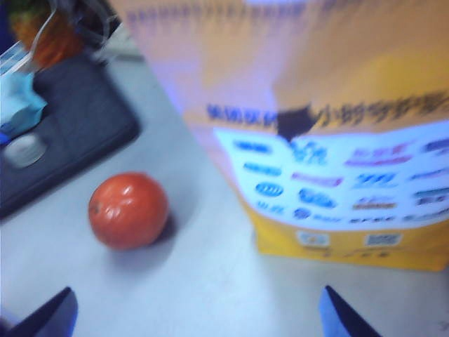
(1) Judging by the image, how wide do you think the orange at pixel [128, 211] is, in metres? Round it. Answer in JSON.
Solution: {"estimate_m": 0.07}
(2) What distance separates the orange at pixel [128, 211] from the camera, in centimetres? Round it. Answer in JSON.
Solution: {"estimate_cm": 29}
